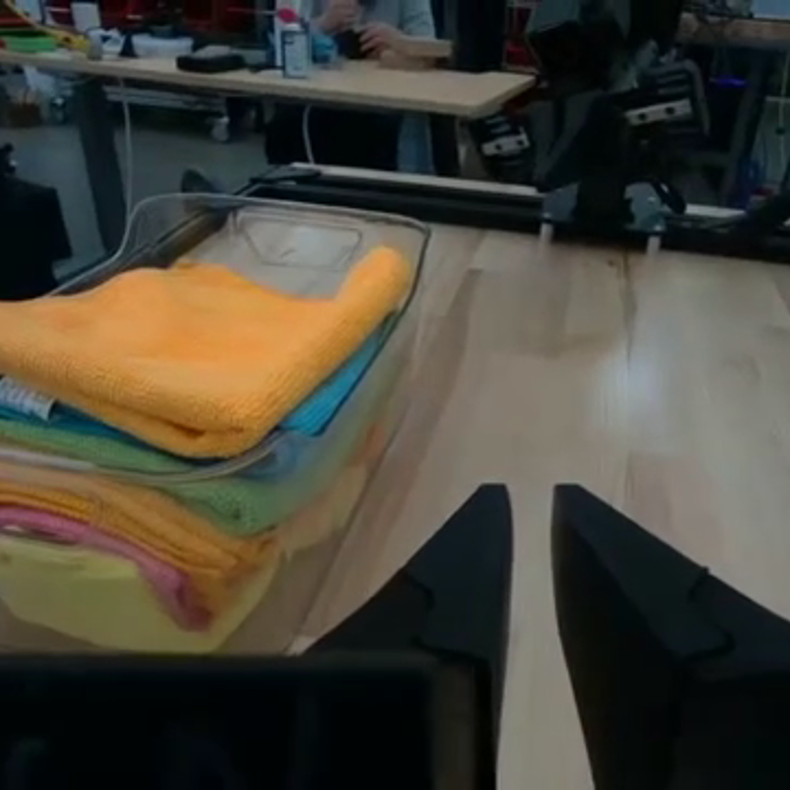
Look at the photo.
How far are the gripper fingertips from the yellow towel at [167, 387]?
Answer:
15.5cm
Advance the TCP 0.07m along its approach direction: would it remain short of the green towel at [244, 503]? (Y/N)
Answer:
Y
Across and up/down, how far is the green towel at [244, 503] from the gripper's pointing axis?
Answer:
8.5cm to the left and 5.2cm down
